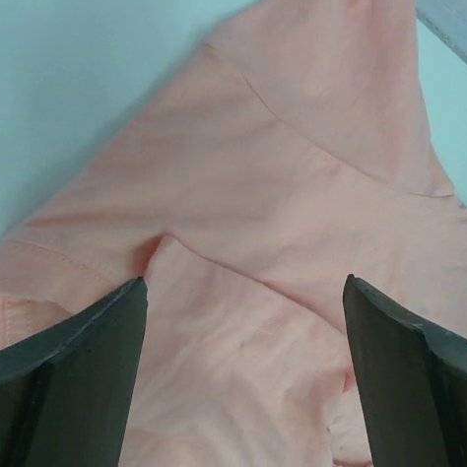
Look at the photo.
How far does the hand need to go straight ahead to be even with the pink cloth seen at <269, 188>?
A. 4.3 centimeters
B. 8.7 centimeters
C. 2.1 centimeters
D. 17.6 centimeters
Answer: B
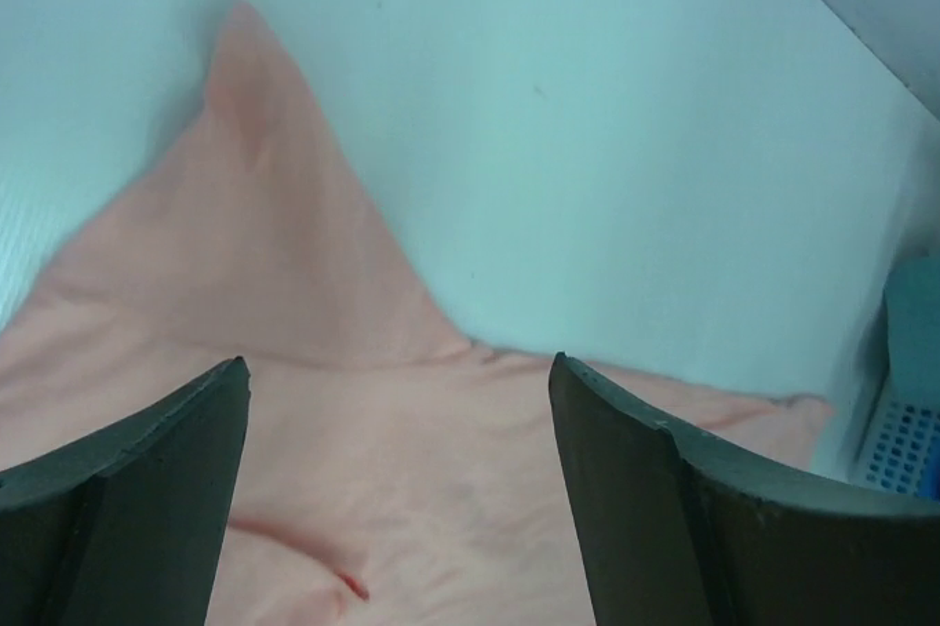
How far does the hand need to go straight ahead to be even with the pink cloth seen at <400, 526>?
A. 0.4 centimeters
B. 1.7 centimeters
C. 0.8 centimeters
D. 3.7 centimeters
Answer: D
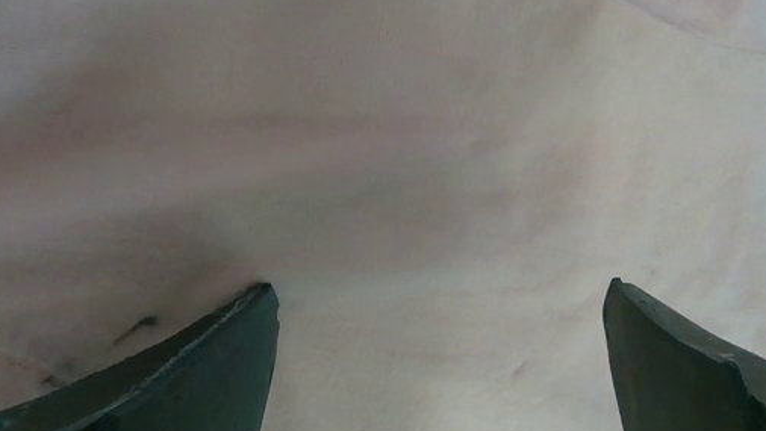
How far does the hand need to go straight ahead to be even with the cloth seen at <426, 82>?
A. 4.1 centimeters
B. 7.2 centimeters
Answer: A
